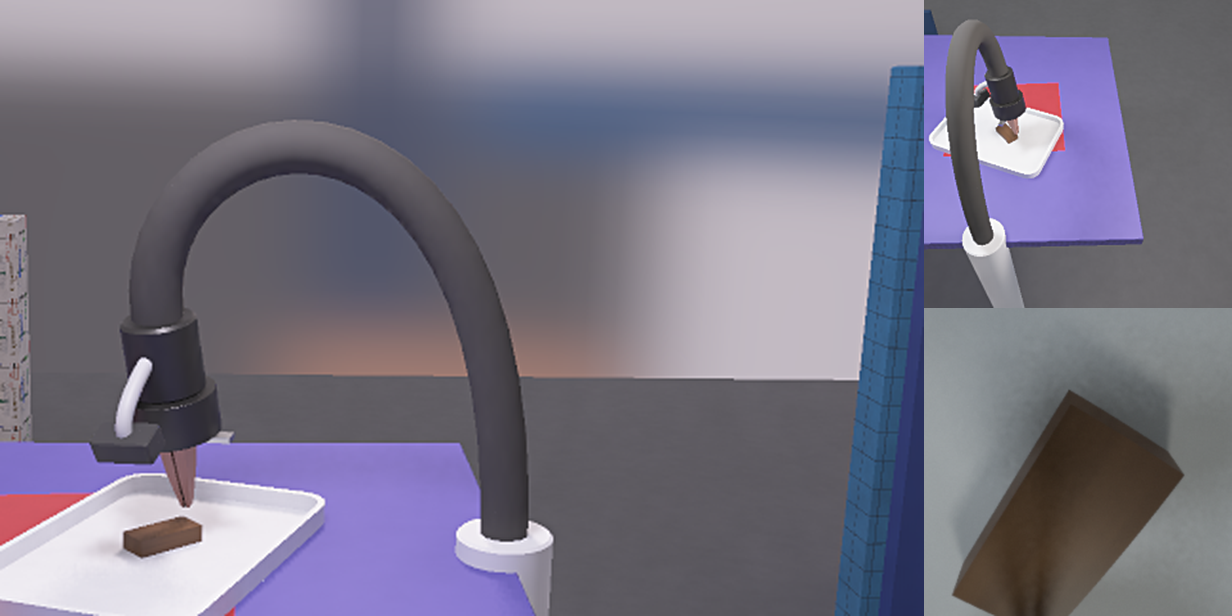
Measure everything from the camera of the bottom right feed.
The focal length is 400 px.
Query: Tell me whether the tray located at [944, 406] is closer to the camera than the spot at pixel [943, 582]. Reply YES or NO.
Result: YES.
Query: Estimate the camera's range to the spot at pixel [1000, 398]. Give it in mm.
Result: Its depth is about 101 mm.
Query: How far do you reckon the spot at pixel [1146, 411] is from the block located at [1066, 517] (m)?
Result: Roughly 0.035 m.
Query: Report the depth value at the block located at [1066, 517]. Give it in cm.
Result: I'd estimate 9.7 cm.
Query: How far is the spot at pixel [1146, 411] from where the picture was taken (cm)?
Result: Somewhere near 10.4 cm.
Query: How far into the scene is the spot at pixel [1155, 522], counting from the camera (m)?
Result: Roughly 0.117 m.
